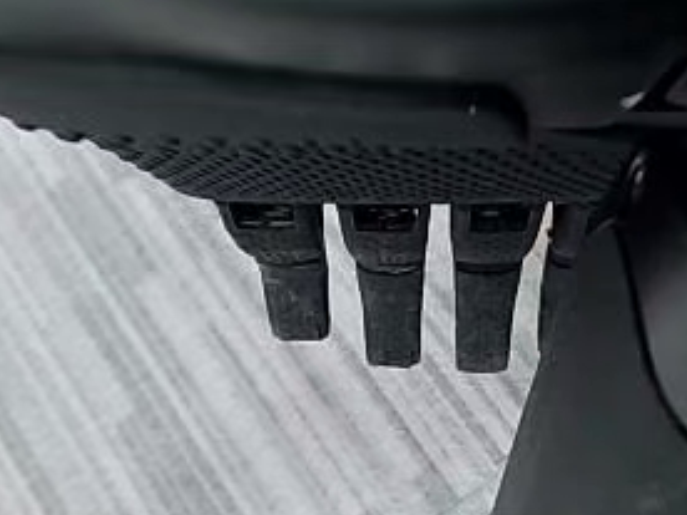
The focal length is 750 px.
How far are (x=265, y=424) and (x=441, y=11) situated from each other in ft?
2.181

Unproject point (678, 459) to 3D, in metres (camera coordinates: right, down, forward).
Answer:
(0.027, 0.016, 0.057)

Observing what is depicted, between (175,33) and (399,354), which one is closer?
(175,33)

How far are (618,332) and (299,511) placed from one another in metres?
0.647

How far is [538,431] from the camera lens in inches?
2.74

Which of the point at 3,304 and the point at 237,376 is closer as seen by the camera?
the point at 237,376

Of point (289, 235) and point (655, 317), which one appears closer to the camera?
point (655, 317)

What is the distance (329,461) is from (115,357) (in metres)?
0.241

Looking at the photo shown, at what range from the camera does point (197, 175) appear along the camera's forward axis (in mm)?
88

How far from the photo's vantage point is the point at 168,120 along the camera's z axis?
7.1cm

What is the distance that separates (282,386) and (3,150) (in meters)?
0.397

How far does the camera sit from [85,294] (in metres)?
0.786

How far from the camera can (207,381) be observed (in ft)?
2.364

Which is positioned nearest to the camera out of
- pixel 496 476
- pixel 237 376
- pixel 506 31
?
pixel 506 31

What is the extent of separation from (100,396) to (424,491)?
0.334 m

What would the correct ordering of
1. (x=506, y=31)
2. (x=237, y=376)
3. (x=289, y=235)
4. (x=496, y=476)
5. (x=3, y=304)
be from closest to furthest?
(x=506, y=31), (x=289, y=235), (x=496, y=476), (x=237, y=376), (x=3, y=304)

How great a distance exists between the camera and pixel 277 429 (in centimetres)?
68.7

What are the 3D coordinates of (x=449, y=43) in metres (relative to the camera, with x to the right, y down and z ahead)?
(0.008, -0.015, 0.056)

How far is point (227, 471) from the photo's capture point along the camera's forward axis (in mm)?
697

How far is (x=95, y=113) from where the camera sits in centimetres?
7.1

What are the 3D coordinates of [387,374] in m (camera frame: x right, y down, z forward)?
(0.039, 0.103, 0.659)

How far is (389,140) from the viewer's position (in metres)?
0.070

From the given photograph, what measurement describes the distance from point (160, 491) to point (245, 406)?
0.379 feet
